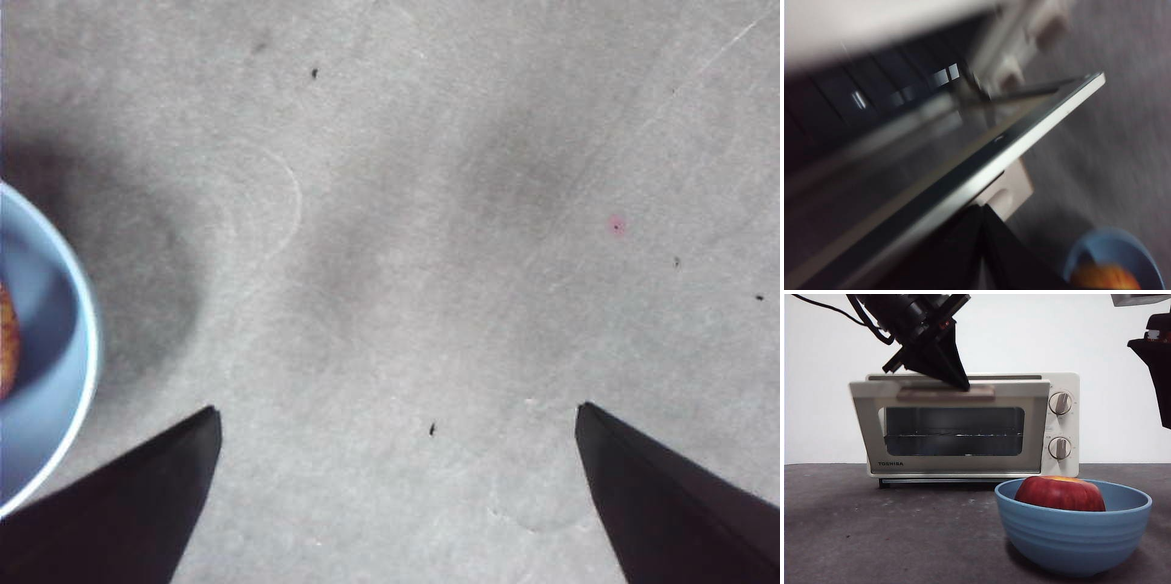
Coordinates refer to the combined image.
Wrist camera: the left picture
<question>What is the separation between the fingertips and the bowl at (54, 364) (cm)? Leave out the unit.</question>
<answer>15.5</answer>
